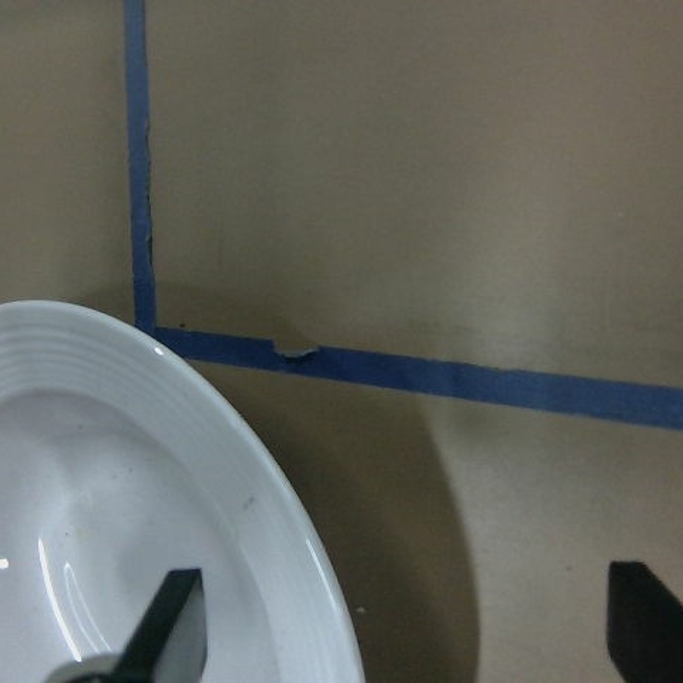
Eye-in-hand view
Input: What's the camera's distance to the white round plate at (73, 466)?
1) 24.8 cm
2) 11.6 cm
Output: 1
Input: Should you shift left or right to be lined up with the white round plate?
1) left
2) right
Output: 1
